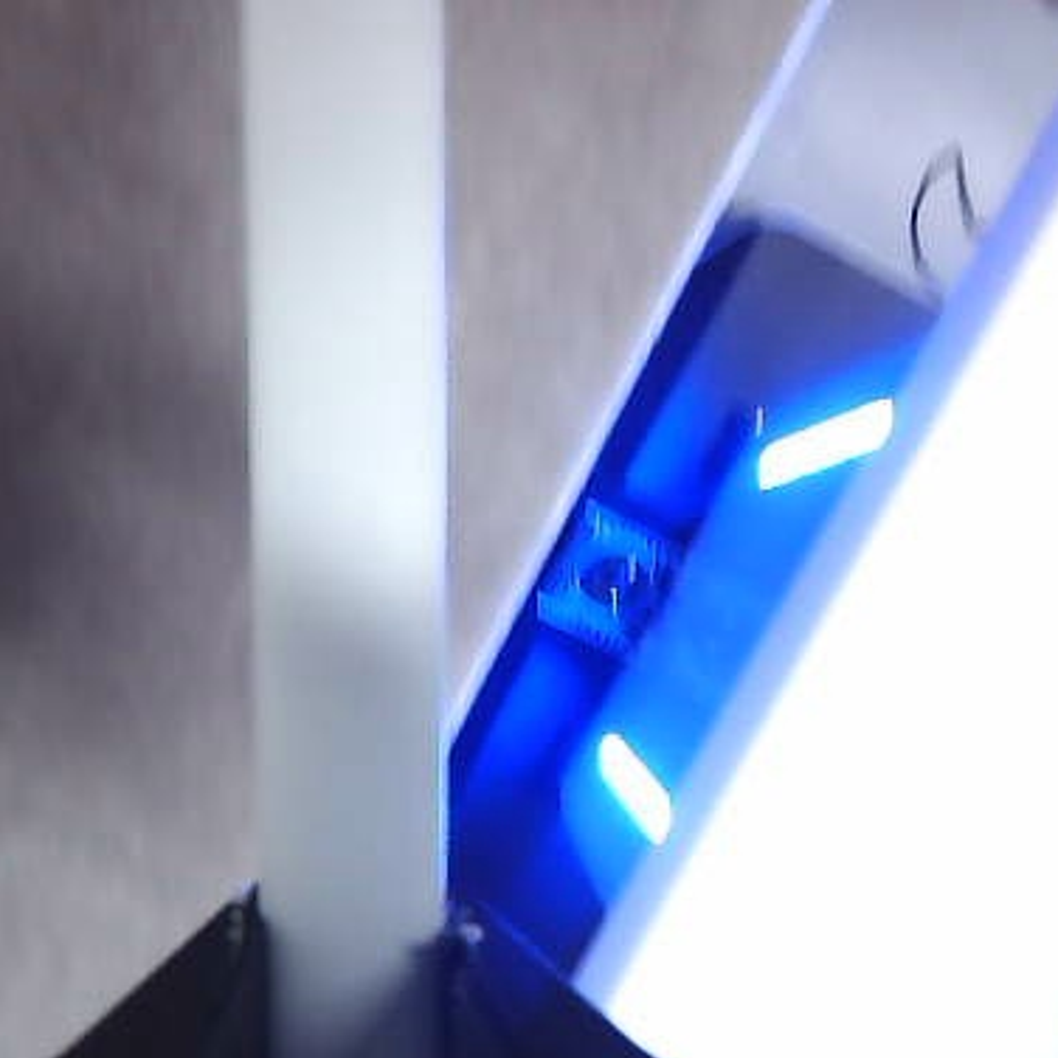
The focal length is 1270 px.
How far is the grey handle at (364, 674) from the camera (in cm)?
11.0
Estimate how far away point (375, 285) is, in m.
0.11
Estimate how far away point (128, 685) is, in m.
0.22
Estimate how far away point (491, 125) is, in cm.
21.5
